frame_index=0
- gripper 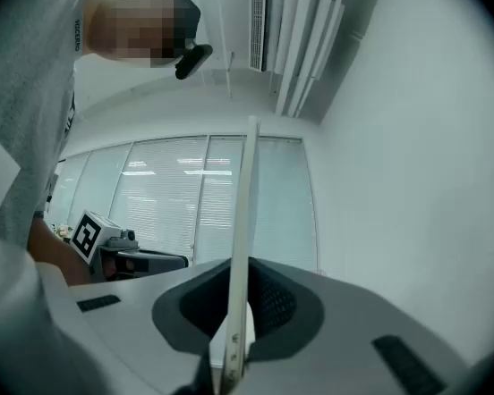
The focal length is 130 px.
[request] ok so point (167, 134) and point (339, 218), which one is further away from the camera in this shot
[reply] point (167, 134)
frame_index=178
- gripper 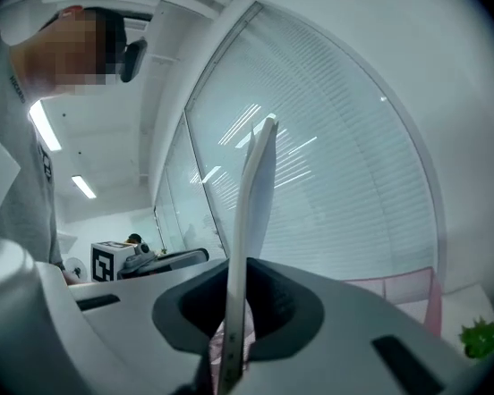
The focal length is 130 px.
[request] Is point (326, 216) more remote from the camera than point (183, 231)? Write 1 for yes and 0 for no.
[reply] 0
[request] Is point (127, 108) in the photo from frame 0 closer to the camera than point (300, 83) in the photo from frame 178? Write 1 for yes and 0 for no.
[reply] 0
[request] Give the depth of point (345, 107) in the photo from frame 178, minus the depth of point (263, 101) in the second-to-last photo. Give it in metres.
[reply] -1.24
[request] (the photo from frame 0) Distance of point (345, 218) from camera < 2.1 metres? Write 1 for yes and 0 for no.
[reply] 1
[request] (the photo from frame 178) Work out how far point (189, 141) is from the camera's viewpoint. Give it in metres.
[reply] 1.06
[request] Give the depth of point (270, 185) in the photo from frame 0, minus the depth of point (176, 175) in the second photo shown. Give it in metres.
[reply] -0.21
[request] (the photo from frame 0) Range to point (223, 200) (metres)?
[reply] 1.20
